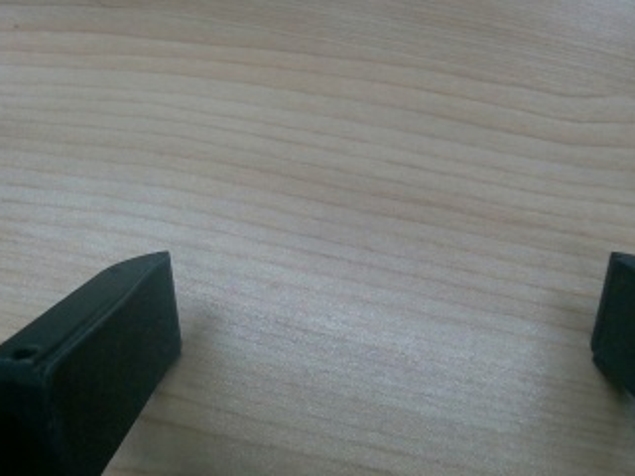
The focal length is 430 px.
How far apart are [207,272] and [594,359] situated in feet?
0.295

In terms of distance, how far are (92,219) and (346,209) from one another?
0.065 meters

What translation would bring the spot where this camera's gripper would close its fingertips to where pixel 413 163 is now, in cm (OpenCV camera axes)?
(1.0, -2.7, 0.4)

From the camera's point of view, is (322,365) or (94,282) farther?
(322,365)

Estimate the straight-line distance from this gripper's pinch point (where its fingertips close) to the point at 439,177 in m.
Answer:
0.028

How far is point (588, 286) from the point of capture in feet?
0.318

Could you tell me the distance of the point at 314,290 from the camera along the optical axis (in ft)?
0.333

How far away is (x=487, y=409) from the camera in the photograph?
0.087 metres

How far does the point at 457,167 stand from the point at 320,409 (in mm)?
70

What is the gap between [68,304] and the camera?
6.5cm

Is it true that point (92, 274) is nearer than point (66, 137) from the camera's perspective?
Yes

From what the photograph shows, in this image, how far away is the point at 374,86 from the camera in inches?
5.08

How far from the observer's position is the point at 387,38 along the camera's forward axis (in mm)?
138

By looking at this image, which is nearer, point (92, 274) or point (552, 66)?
point (92, 274)

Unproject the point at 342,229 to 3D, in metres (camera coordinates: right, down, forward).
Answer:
(0.006, -0.002, 0.108)

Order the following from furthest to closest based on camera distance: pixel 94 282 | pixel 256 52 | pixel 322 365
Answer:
pixel 256 52 > pixel 322 365 > pixel 94 282

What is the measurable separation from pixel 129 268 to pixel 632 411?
0.102m

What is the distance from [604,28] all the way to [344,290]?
4.89 inches

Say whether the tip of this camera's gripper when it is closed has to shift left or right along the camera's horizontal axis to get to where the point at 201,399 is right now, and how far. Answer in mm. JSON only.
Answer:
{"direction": "left", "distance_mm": 41}

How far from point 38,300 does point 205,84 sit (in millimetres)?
75

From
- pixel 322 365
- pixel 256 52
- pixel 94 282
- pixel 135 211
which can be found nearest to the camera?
pixel 94 282

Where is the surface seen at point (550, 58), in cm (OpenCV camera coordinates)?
(7.3, -5.6, 13.0)

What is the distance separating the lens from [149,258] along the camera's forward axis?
79mm

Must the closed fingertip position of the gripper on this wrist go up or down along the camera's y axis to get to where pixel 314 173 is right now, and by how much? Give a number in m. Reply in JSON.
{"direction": "up", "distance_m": 0.024}

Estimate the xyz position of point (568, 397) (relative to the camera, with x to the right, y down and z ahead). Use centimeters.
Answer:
(5.3, 3.4, 8.7)

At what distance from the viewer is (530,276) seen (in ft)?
0.324

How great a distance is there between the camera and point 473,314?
0.096 meters
